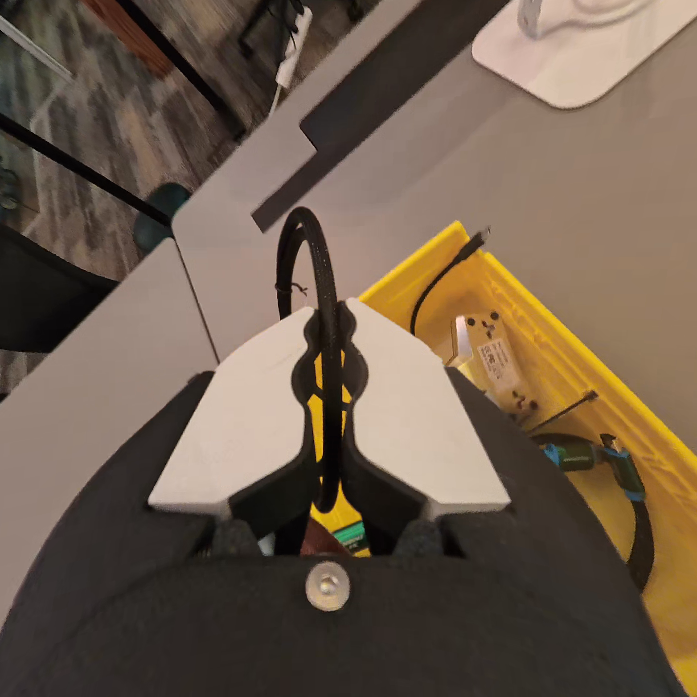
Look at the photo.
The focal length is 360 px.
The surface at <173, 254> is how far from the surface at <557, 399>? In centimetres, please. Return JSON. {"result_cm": 58.6}
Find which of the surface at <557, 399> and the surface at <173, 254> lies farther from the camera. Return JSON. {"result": "surface at <173, 254>"}
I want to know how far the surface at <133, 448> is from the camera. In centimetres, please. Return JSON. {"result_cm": 7.1}
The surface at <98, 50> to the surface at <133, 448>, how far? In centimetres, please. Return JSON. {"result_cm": 413.3}
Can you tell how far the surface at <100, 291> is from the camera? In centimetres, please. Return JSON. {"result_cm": 83.9}
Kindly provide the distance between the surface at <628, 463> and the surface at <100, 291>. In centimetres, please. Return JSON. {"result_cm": 100.8}
